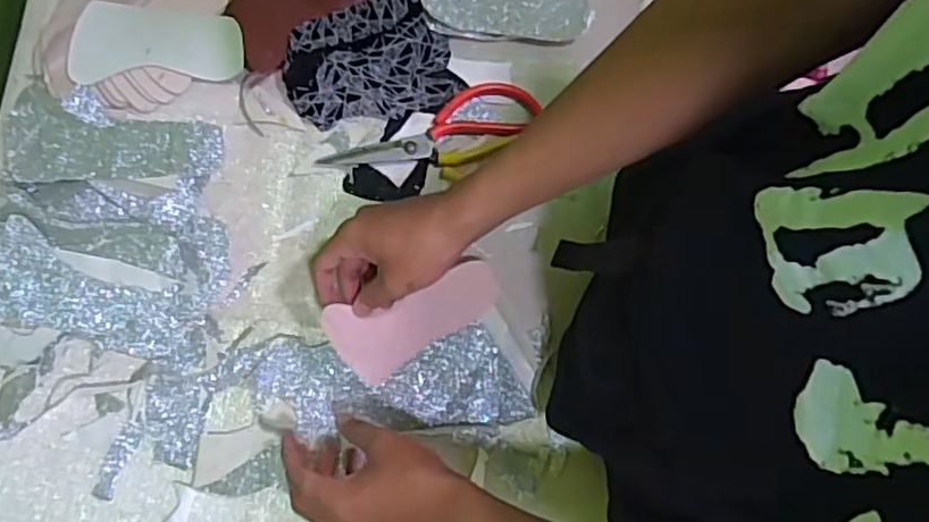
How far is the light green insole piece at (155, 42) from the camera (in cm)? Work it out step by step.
Edge pixels: (69, 43), (243, 43)
Physical span ≈ 16.0 cm
Span in the image = 243 - 69 = 174 px
Focal length ≈ 690 px
Distance from the camera = focal length · physical span / span in the image = 690 · 16.0 / 174 = 63.4 cm
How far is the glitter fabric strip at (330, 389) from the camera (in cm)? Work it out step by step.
Edge pixels: (253, 391), (516, 374)
Physical span ≈ 22.9 cm
Span in the image = √((516 - 253)² + (391 - 374)²) = 264 px
Distance from the camera = focal length · physical span / span in the image = 690 · 22.9 / 264 = 59.9 cm
